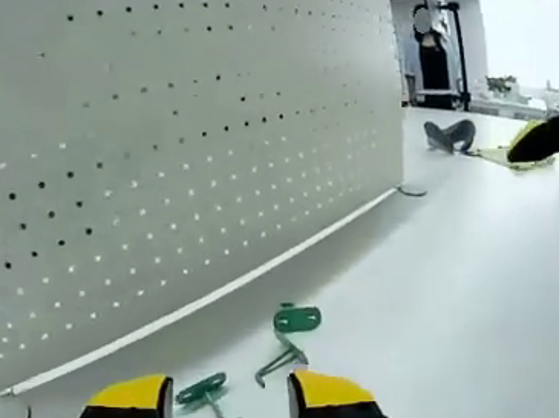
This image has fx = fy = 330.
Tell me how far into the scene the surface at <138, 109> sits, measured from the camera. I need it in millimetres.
244
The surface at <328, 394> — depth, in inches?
3.3
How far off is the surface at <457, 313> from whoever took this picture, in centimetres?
28.1
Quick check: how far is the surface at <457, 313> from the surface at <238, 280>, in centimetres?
25.2
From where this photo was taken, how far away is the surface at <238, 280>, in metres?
0.376
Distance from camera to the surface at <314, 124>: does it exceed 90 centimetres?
No
